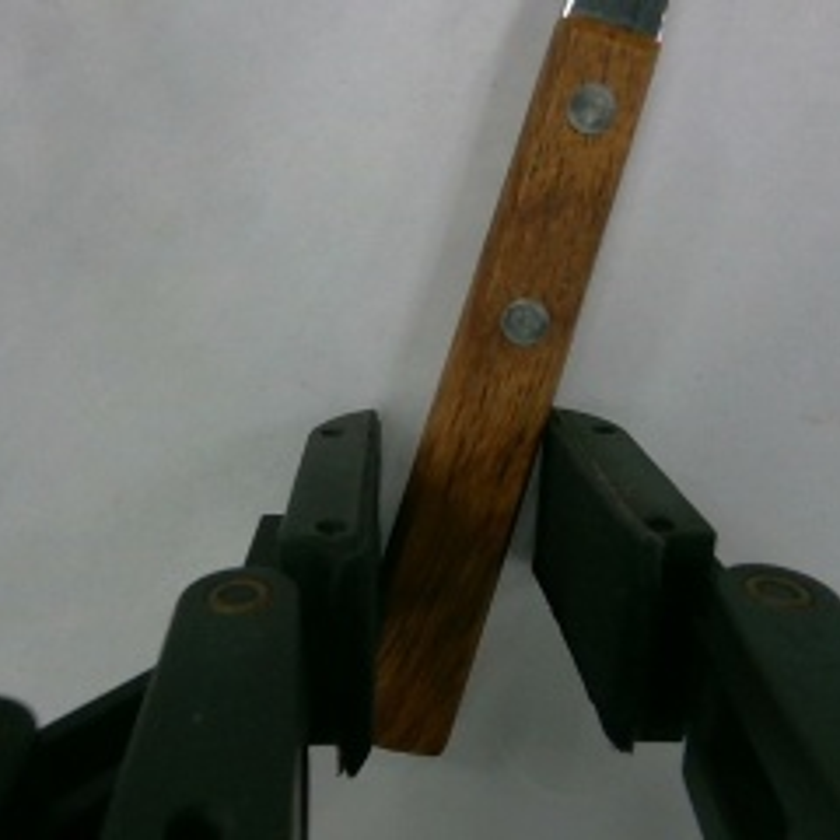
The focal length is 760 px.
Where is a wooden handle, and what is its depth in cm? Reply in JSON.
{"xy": [498, 379], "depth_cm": 8.9}
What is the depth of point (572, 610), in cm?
8.5
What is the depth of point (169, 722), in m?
0.052
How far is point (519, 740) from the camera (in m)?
0.112
